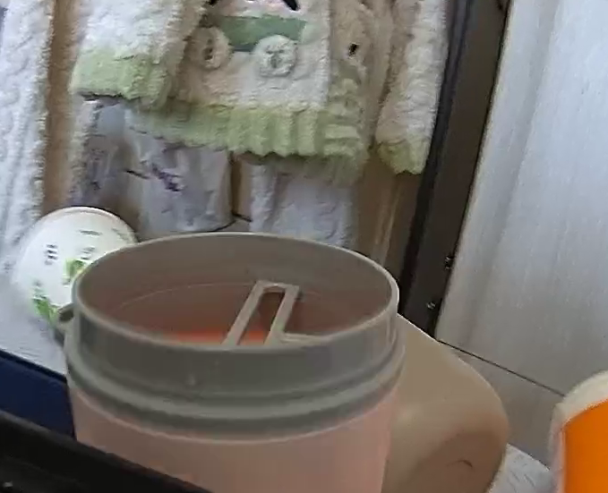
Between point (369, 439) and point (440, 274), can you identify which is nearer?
point (369, 439)

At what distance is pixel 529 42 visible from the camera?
2.806 feet

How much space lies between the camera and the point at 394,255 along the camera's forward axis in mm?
1160

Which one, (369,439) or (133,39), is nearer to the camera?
(369,439)

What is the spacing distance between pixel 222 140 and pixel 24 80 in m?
0.317

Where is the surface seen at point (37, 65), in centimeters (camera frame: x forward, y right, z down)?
(82.8, -34.6, -25.8)

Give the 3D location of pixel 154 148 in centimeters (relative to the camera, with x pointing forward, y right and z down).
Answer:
(127.8, -28.6, -19.7)

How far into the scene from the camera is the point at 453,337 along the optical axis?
0.957m

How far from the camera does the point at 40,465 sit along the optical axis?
6.4 cm

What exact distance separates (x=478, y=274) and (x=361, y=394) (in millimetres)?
864

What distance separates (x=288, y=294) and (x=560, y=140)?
81.8 centimetres

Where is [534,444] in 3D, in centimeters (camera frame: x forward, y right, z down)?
(88.6, 33.6, 26.8)

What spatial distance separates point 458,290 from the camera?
947 millimetres

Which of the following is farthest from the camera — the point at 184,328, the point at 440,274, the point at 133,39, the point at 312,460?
the point at 440,274

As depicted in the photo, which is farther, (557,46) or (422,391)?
(557,46)

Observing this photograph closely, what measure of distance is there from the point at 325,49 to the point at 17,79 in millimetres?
414

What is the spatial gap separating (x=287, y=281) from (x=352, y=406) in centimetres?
4.0

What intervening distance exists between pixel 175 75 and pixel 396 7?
36.6 cm

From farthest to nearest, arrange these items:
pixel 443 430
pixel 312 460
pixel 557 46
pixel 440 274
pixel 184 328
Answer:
pixel 440 274 > pixel 557 46 > pixel 443 430 > pixel 184 328 > pixel 312 460

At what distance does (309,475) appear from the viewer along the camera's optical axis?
0.312 ft

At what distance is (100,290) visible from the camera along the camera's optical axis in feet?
0.374

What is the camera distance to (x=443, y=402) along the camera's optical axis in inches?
8.00

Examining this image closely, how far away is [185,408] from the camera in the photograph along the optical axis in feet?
0.292
